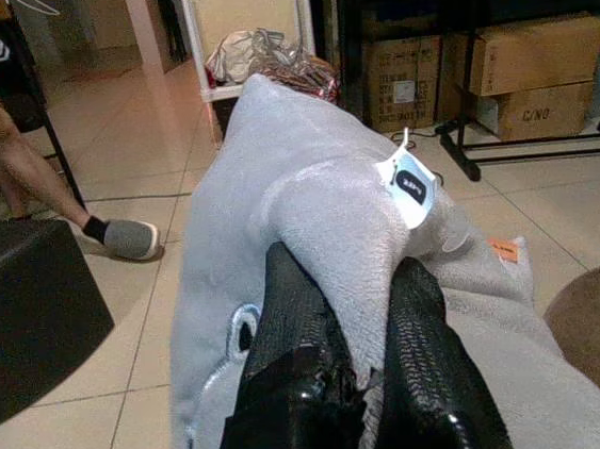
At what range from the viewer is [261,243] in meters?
0.100

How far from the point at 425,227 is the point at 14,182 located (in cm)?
157.5

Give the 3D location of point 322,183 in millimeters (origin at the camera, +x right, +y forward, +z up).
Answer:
(4, 84, 8)

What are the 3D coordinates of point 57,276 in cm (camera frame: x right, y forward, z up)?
(-51.5, 92.5, -11.0)

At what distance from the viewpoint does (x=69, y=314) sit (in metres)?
0.961

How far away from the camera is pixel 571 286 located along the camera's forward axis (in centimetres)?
50.2

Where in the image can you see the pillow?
(290, 167)

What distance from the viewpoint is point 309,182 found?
0.087 m

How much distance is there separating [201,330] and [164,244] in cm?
128.4

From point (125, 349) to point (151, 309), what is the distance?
0.423ft

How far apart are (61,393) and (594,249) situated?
133.8 centimetres

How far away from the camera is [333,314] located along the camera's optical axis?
0.063 meters

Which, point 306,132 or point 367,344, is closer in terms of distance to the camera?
point 367,344

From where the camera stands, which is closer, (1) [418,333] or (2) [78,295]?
(1) [418,333]

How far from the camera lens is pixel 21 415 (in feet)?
3.002

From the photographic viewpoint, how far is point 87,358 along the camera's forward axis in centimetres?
101.6

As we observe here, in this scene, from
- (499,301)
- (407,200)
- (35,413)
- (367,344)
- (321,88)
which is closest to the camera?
(367,344)

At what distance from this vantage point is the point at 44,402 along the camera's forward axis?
0.935 metres
